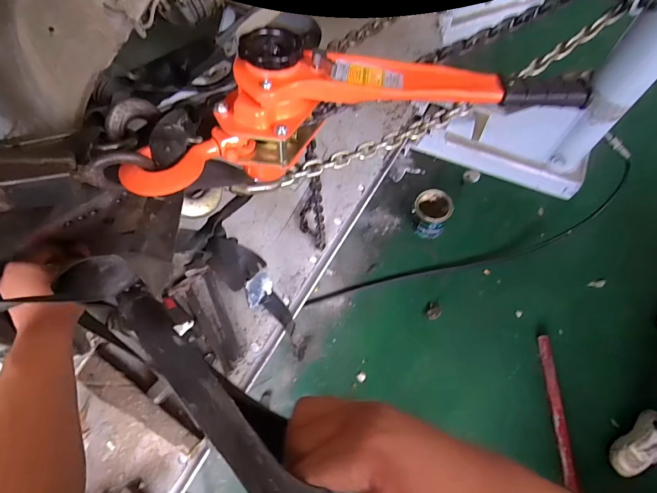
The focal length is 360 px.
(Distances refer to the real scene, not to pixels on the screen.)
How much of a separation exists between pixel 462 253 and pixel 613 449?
0.851m

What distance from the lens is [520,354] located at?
4.455 ft

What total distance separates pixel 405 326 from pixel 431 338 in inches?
4.43

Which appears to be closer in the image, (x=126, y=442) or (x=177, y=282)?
(x=126, y=442)

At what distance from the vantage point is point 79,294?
0.350 meters

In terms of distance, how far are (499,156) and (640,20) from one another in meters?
0.539

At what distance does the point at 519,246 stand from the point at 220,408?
1702 mm

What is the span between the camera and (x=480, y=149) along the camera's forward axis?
139.3 cm

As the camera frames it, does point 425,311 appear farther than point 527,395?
Yes

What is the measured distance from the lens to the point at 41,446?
293 millimetres

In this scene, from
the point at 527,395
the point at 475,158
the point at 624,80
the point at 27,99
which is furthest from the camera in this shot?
the point at 475,158

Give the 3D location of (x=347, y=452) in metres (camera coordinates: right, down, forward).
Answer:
(0.011, 0.119, 0.207)

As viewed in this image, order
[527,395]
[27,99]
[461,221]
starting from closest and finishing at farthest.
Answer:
[27,99] → [527,395] → [461,221]

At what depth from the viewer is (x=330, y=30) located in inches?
59.15

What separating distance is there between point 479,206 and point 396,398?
981 millimetres

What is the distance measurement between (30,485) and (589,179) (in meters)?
1.808

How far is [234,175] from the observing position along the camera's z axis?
594 mm

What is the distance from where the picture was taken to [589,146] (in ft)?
3.980

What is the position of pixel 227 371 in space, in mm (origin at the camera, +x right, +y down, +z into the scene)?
(-261, 322, 923)

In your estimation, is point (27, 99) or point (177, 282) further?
point (177, 282)

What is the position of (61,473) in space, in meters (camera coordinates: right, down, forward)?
(-0.218, 0.185, 0.292)

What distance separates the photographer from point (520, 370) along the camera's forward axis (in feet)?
4.381

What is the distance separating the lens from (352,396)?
1.356 m
